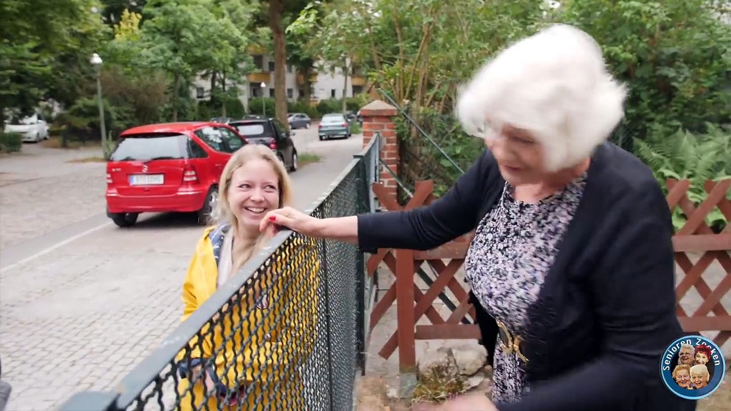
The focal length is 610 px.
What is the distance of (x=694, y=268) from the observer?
168 inches

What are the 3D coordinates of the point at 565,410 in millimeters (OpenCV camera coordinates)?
(424, 436, 1301)

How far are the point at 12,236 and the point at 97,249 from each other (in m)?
2.07

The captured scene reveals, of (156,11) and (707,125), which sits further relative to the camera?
(156,11)

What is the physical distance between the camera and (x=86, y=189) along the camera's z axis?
15227 millimetres

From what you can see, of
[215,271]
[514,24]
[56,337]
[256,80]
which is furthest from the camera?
[256,80]

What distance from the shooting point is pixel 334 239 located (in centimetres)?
215

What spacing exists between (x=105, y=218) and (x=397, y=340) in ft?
28.8

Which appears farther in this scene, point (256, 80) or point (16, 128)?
point (256, 80)

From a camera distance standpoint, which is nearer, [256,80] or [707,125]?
[707,125]

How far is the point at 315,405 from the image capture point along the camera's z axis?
2082 mm

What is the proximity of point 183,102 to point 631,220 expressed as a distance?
36.7 metres

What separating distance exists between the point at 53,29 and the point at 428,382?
15957 millimetres

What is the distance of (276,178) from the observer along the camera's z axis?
2.38m

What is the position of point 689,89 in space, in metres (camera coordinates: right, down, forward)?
(4.46, -1.59, 8.44)

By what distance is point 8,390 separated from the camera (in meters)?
2.23

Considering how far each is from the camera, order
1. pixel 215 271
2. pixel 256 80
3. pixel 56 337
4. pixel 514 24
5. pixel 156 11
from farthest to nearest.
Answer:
pixel 256 80 → pixel 156 11 → pixel 514 24 → pixel 56 337 → pixel 215 271

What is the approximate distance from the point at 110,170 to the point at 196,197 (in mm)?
1463

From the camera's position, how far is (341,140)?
36.2m

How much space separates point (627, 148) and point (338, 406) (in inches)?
327

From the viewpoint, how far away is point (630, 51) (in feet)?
28.5

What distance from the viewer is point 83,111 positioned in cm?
2866

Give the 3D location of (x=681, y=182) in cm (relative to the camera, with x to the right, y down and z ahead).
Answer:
(209, -15, 406)
